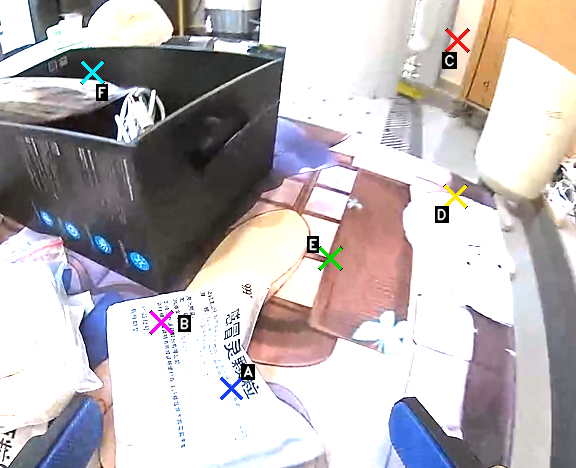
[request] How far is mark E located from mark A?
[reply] 86 millimeters
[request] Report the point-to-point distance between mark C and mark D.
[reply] 2228 millimeters
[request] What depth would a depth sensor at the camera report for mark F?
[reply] 218 millimeters
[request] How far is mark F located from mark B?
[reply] 210 millimeters
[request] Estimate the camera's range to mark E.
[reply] 175 millimeters
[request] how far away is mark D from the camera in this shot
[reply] 242 millimeters
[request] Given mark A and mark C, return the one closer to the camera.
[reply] mark A
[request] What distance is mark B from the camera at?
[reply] 126 millimeters
